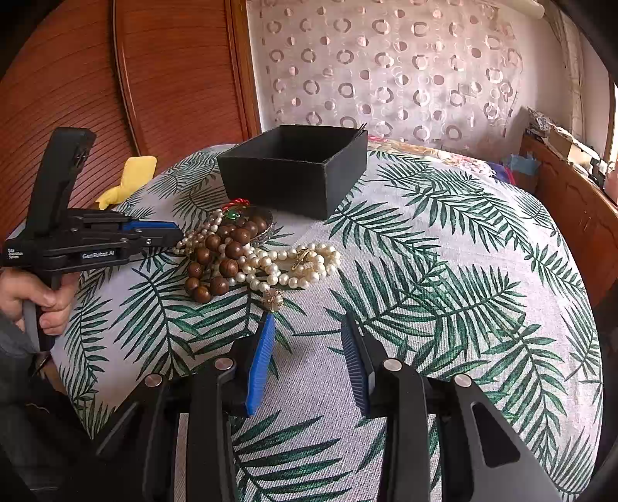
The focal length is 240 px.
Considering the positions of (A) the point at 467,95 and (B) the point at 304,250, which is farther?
(A) the point at 467,95

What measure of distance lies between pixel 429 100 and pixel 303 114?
1.156 meters

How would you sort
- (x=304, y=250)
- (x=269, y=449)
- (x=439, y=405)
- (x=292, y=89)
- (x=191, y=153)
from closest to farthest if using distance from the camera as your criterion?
(x=439, y=405)
(x=269, y=449)
(x=304, y=250)
(x=191, y=153)
(x=292, y=89)

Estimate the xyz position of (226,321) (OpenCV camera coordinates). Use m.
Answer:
(-0.054, 0.041, 0.149)

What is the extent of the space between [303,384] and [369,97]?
2.133 m

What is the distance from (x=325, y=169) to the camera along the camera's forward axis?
0.587 ft

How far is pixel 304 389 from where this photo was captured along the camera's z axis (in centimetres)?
11.4

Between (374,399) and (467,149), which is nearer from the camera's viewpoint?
(374,399)

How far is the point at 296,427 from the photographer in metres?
0.099

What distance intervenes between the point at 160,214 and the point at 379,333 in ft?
0.953

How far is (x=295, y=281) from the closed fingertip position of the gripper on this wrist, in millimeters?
39

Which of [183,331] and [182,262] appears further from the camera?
[182,262]

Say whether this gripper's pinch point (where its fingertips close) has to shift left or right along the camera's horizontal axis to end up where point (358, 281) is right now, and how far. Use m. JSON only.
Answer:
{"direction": "right", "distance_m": 0.034}

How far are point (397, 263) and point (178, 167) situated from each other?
0.438 metres

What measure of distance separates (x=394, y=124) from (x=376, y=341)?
6.944 feet

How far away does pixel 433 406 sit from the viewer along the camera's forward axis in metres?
0.063

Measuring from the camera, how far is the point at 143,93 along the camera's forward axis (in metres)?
0.591

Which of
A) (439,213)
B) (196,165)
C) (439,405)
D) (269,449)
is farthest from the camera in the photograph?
(196,165)

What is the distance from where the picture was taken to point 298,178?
0.195m

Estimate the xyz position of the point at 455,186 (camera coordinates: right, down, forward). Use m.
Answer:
(0.192, -0.096, 0.255)

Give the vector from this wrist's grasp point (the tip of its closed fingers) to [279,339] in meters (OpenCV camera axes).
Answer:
(-0.018, 0.011, 0.008)

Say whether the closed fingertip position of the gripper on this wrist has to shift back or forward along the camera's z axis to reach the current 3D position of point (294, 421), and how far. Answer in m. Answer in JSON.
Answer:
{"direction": "back", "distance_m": 0.028}

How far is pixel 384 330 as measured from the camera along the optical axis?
0.135 m

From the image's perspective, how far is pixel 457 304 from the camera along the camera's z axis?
139mm

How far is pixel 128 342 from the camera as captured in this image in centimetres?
13.7

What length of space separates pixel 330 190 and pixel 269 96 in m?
2.303

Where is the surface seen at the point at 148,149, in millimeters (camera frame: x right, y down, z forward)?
(-651, -455, 738)
